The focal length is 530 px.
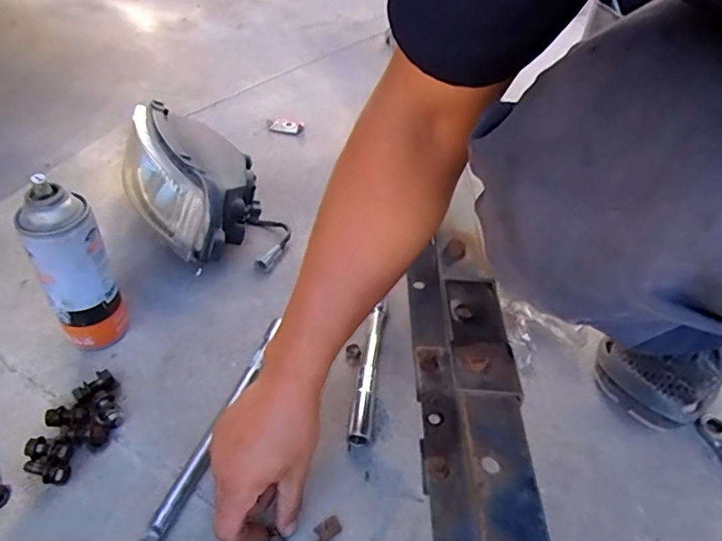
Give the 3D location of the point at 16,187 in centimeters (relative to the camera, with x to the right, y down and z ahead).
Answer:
(-49.7, -11.9, 72.0)

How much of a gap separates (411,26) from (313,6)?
118.2 centimetres

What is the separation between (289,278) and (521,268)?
1.405 ft

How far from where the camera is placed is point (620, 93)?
0.661 feet

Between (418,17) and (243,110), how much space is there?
0.703 metres

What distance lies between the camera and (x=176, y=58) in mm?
1078

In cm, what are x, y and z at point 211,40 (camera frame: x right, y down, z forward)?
(-34.0, -52.2, 117.3)

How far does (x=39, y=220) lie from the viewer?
425 mm

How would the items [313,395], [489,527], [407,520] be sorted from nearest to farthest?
[489,527], [313,395], [407,520]

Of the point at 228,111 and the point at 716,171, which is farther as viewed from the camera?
the point at 228,111

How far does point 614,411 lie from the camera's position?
53.7 cm

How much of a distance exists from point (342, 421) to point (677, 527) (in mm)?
290

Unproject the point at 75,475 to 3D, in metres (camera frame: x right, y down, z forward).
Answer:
(-0.246, 0.176, 0.435)

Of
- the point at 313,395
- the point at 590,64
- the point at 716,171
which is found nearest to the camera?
the point at 716,171

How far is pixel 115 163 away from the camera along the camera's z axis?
2.594 ft

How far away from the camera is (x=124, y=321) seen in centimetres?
54.1

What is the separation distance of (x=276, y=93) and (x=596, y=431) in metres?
0.783

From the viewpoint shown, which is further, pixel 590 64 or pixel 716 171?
pixel 590 64

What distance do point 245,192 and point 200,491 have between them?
1.091 feet

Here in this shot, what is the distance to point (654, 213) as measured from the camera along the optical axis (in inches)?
7.67

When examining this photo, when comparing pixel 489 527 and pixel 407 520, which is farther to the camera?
pixel 407 520

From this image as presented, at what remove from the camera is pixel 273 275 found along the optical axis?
25.06 inches

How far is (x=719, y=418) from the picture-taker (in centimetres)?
53.9
